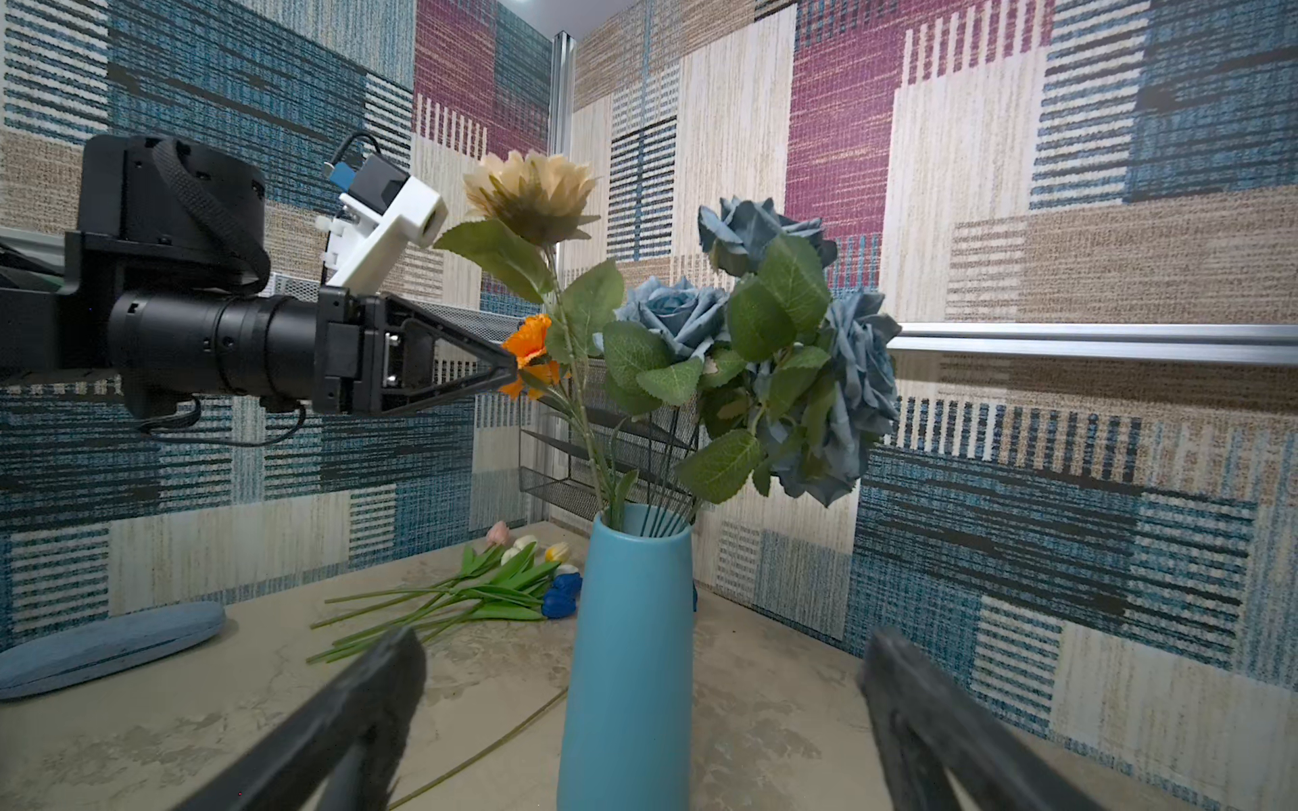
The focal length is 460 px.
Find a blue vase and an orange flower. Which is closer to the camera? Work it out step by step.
Blue vase: pixel (624, 767), depth ~ 29.7 cm
Orange flower: pixel (529, 347), depth ~ 35.1 cm
Depths: 29.7 < 35.1
Closer to the camera: blue vase
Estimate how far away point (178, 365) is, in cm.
23.4
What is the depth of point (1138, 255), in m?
0.436
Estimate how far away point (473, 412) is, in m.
0.893
